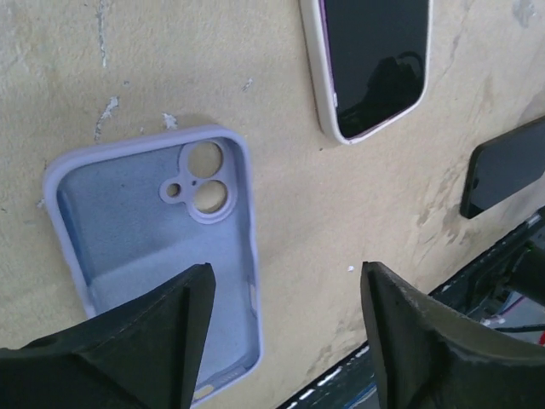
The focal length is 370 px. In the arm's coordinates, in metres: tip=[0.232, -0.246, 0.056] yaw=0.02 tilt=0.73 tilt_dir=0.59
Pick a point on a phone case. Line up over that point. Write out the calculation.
Phone case: pixel (135, 232)
Where the gripper would land: (235, 225)
Offset right in the image ~ -0.045 m
Offset up in the image ~ 0.012 m
Image right, in the arm's axes = (cos(yaw), sin(yaw)) = (cos(0.02), sin(0.02)) = (1.000, 0.020)
Image up, in the arm's axes = (-sin(yaw), cos(yaw)) = (-0.020, 1.000)
Move = offset right * image right + offset up * image up = -0.045 * (1.000, 0.020) + 0.012 * (-0.020, 1.000) = (-0.045, 0.011) m
New position = tip + move = (0.232, -0.246) + (-0.045, 0.011) = (0.187, -0.235) m
Distance to move = sqrt((-0.045)**2 + 0.011**2) = 0.046 m
Already lined up (within 0.02 m)? 0.046 >= 0.02, so no
